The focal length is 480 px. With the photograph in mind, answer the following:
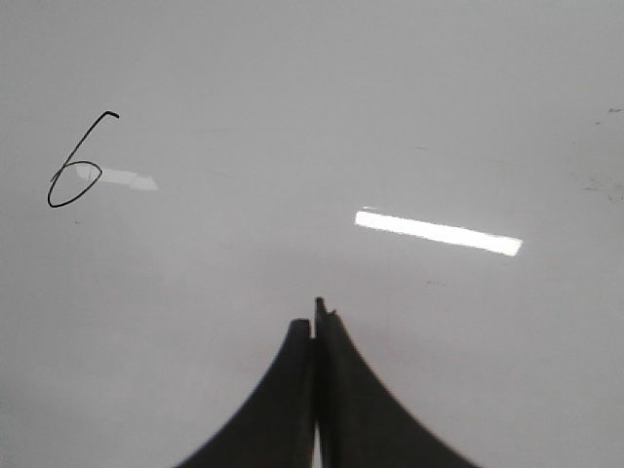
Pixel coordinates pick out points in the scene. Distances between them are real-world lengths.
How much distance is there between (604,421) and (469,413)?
0.298ft

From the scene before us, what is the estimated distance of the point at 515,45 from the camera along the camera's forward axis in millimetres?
351

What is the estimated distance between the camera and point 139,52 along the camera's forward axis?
409mm

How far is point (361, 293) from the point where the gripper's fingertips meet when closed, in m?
0.26

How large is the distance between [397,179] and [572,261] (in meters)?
0.14

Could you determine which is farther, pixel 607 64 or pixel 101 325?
pixel 101 325

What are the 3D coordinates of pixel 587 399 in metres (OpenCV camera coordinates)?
(0.196, 0.124, 0.341)

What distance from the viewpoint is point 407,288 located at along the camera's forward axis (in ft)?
1.20

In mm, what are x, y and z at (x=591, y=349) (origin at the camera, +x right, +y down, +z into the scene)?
(199, 89, 342)

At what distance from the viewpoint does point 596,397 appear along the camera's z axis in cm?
34.0

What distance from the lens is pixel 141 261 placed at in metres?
0.40

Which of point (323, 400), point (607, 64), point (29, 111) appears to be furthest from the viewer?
point (29, 111)

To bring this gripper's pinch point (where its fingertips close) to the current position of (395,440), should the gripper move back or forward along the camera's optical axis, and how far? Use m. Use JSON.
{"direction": "back", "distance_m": 0.050}

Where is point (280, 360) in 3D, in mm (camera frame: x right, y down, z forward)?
(-5, 26, 91)

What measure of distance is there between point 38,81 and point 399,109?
31.5 centimetres

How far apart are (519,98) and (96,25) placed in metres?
0.35

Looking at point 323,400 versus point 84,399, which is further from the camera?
point 84,399

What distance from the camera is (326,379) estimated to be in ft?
0.29

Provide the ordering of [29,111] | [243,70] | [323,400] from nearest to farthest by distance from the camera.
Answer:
1. [323,400]
2. [243,70]
3. [29,111]

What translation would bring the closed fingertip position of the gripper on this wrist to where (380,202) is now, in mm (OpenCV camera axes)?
(52, -48, 253)

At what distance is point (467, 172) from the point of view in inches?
14.11

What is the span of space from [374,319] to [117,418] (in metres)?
0.23

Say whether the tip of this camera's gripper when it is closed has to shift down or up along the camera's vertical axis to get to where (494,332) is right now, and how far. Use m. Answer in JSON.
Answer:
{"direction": "down", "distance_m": 0.049}

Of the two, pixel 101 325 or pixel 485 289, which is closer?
pixel 485 289

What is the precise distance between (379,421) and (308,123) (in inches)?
12.93

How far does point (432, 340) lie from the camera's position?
36.1cm

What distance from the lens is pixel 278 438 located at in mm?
67
